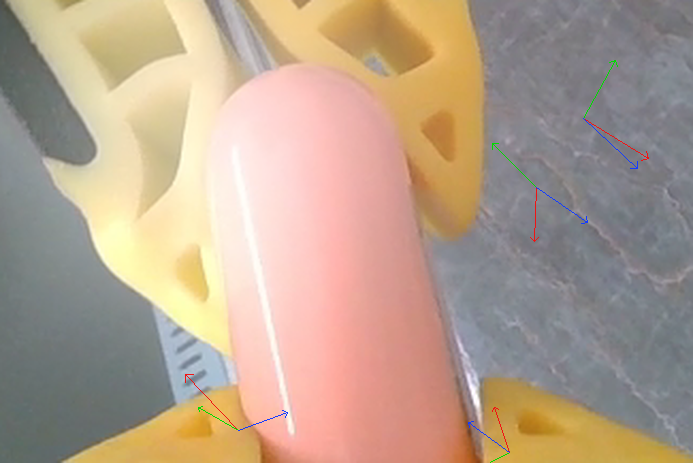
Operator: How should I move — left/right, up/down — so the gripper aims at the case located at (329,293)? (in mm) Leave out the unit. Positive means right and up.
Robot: [-6, 23]
